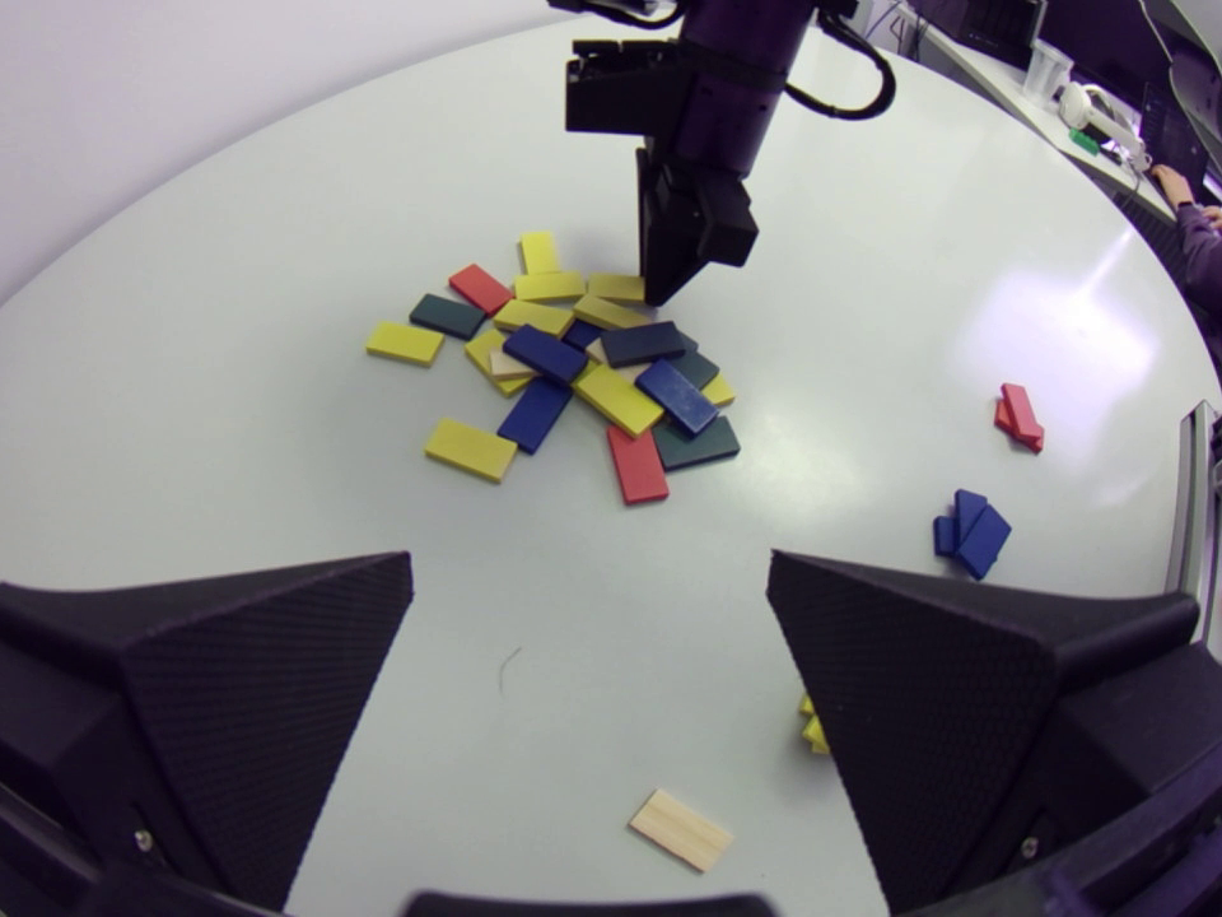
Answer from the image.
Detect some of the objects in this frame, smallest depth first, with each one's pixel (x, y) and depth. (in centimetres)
1. natural wooden block: [676, 828], 18.6 cm
2. blue block: [980, 547], 24.5 cm
3. yellow block: [484, 454], 27.7 cm
4. red block: [638, 462], 27.9 cm
5. blue block: [684, 403], 28.9 cm
6. yellow block: [615, 396], 29.3 cm
7. blue block: [541, 403], 29.5 cm
8. blue block: [556, 361], 29.8 cm
9. blue block: [653, 341], 30.6 cm
10. yellow block: [413, 344], 31.4 cm
11. yellow block: [554, 321], 31.8 cm
12. yellow block: [600, 312], 32.6 cm
13. red block: [472, 283], 34.2 cm
14. yellow block: [560, 285], 34.3 cm
15. yellow block: [612, 287], 34.7 cm
16. yellow block: [537, 248], 36.3 cm

